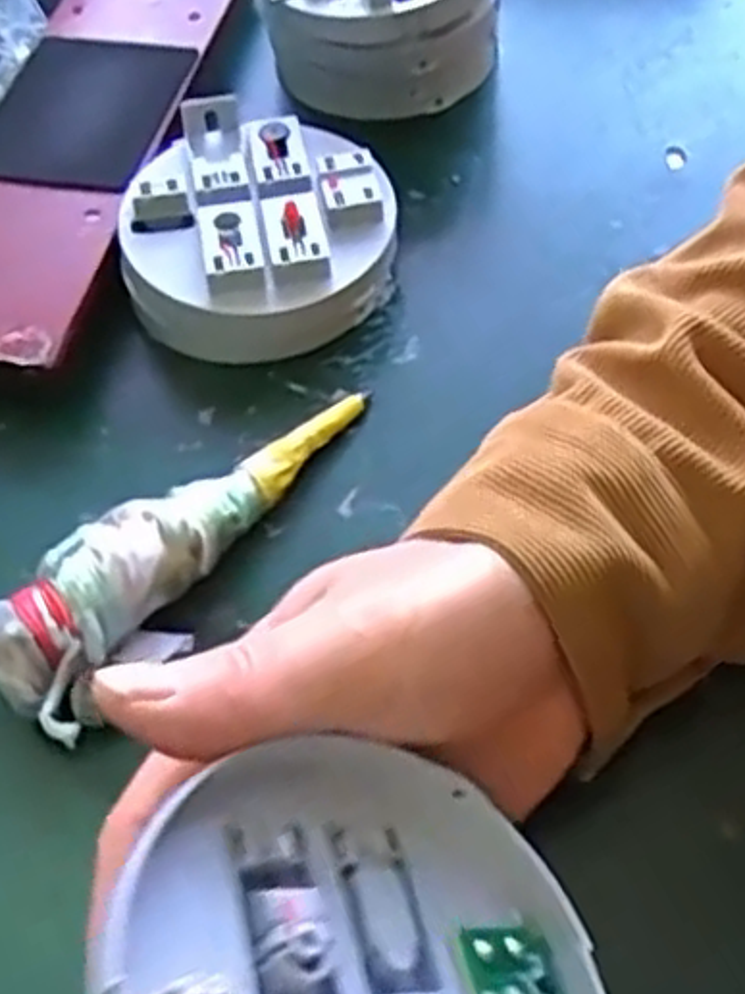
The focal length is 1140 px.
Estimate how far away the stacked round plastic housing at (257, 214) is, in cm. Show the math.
Edges: (116, 233), (397, 233)
Real size ~ 10.9 cm
Size in pixels = 397 - 116 = 281 px
Distance from the camera = focal length * real size / size in pixels = 1140 * 10.9 / 281 = 44.2 cm
